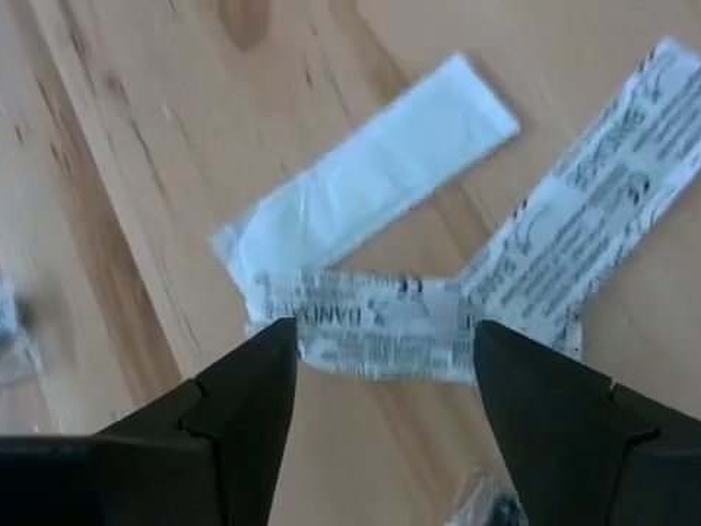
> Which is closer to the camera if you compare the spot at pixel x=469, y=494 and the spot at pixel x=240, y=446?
the spot at pixel x=240, y=446
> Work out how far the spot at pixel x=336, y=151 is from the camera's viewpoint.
0.140 meters
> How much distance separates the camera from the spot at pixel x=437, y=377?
0.127 meters
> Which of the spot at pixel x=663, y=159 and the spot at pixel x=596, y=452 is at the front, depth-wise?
the spot at pixel x=596, y=452
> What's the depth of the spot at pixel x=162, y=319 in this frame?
0.141 meters
